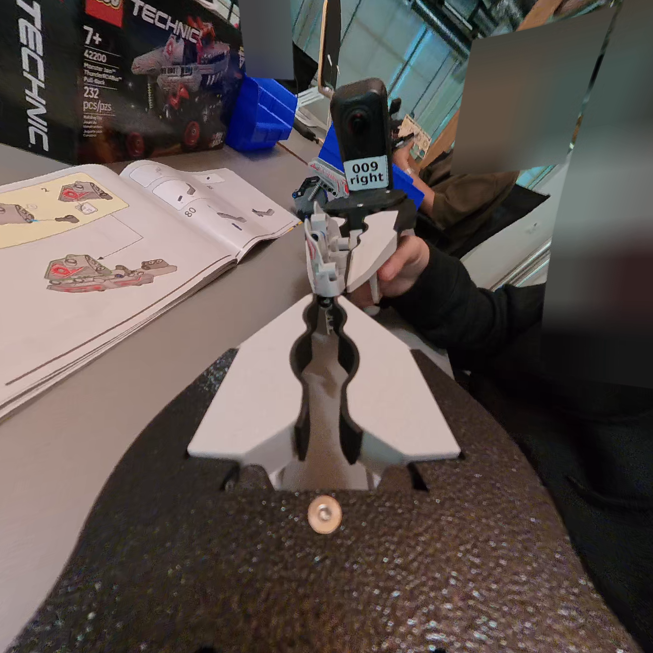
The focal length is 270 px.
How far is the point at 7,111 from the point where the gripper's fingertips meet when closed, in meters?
0.27

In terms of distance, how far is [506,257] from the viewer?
348.9 cm

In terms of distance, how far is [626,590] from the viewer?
177 mm

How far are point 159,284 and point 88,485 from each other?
0.409 ft

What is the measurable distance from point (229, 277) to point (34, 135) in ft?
0.57

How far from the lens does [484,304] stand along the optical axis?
0.36 metres

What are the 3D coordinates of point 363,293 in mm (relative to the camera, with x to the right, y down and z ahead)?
(36, -32, 264)

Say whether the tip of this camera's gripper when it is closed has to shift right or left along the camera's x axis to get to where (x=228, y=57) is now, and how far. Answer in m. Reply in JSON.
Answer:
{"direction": "left", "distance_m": 0.117}

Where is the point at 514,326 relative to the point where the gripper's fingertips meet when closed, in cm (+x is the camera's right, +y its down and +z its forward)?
(24.9, 1.5, 21.1)

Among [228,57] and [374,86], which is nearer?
[374,86]

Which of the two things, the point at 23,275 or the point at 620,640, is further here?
the point at 23,275

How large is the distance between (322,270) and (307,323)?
0.099 feet

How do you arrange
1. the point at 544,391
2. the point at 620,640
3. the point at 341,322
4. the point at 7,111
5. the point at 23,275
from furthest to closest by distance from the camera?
1. the point at 544,391
2. the point at 7,111
3. the point at 23,275
4. the point at 341,322
5. the point at 620,640

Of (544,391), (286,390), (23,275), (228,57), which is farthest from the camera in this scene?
(228,57)

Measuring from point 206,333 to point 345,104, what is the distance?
0.21m

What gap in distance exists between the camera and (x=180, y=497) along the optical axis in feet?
0.18

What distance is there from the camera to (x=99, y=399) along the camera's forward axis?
5.23 inches

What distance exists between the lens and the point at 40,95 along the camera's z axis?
19.4cm

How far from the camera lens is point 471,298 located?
34.6 centimetres

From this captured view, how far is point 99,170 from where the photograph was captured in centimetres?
21.7

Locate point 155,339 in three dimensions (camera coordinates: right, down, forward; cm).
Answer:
(-10.5, 0.8, 16.9)

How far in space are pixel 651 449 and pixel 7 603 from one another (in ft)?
1.21

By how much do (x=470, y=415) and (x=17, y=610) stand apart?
15.0cm

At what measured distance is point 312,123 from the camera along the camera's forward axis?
3.949ft

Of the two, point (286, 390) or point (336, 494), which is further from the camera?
point (286, 390)

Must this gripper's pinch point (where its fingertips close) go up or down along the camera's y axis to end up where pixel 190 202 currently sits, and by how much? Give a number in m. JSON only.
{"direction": "up", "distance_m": 0.102}

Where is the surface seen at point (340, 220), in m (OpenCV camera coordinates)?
(0.012, -0.088, 0.227)
